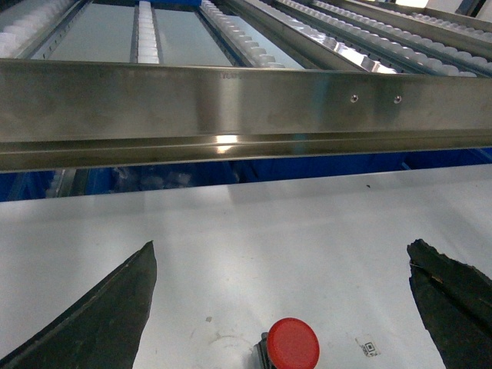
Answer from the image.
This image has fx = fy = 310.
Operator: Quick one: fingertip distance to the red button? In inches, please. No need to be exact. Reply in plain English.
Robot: Something like 6 in.
